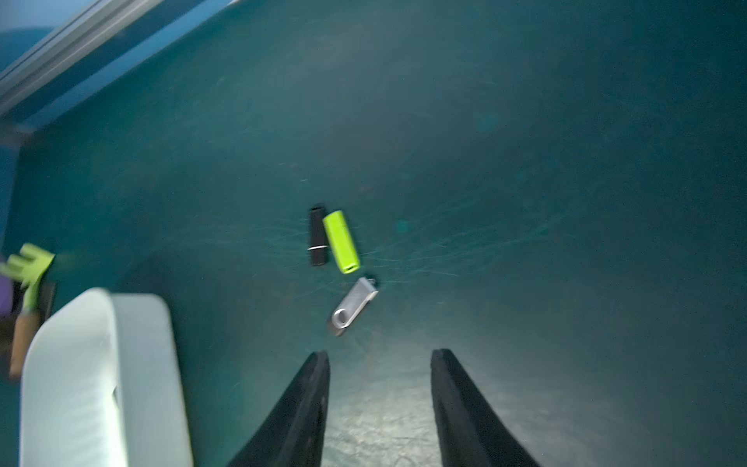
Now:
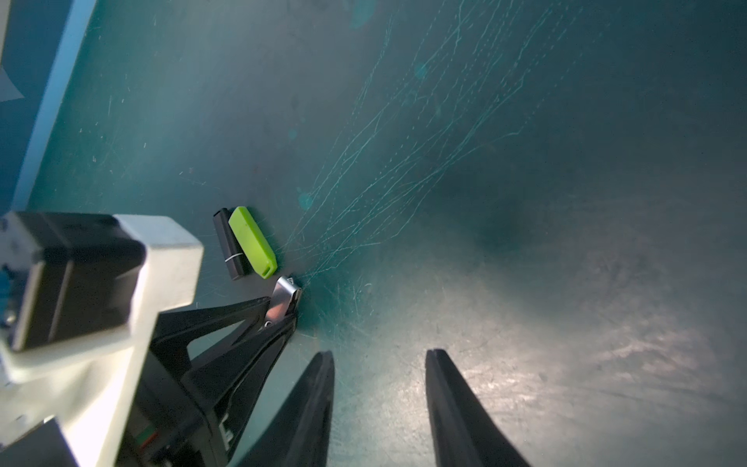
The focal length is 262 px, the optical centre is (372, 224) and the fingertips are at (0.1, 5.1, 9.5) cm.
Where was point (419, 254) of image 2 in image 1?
[487, 293]
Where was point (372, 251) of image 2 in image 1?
[450, 280]
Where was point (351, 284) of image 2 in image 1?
[424, 299]
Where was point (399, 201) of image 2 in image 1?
[481, 251]
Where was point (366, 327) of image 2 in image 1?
[427, 334]
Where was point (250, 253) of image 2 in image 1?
[339, 250]
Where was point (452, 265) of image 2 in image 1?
[511, 308]
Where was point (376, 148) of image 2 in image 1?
[473, 211]
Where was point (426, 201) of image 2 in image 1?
[502, 258]
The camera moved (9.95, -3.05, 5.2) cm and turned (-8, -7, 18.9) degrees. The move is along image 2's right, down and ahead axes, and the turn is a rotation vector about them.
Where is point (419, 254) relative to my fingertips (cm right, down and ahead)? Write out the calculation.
Same point in image 1: (487, 293)
Lens distortion: small
Corrected for the turn = (487, 293) rotated by (8, 7, -18.9) degrees = (536, 211)
Parallax in x = 536 − 419 = 117 px
Pixels from centre = 536 − 372 = 164 px
Depth = (focal length × move right − pixels from centre × move ahead) ÷ parallax = (262 × 9.95 − 164 × 5.2) ÷ 117 = (2606.9 − 852.8) ÷ 117 = 1754.1 ÷ 117 = 15.0 cm
Right of the camera = (x − centre x) × depth ÷ focal length = (419 − 372) × 15.0 ÷ 262 = 2.7 cm
Down from the camera = (y − centre y) × depth ÷ focal length = (254 − 224) × 15.0 ÷ 262 = 1.7 cm
Offset = (right, down, depth) − fingertips = (2.7, 1.7, 15.0) − (0.1, 5.1, 9.5) = (2.6, -3.4, 5.5) cm
Is that point where the fingertips would close? no
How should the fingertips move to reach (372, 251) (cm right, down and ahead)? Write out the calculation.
Same point in image 1: (450, 280)
Lens distortion: small
Corrected for the turn = (450, 280) rotated by (8, 7, -18.9) degrees = (493, 211)
Parallax in x = 493 − 372 = 121 px
Pixels from centre = 493 − 372 = 121 px
Depth = (focal length × move right − pixels from centre × move ahead) ÷ parallax = (262 × 9.95 − 121 × 5.2) ÷ 121 = (2606.9 − 629.2) ÷ 121 = 1977.7 ÷ 121 = 16.3 cm
Right of the camera = (x − centre x) × depth ÷ focal length = (372 − 372) × 16.3 ÷ 262 = 0.0 cm
Down from the camera = (y − centre y) × depth ÷ focal length = (251 − 224) × 16.3 ÷ 262 = 1.7 cm
Offset = (right, down, depth) − fingertips = (0.0, 1.7, 16.3) − (0.1, 5.1, 9.5) = (-0.1, -3.4, 6.8) cm
Is that point where the fingertips would close? no
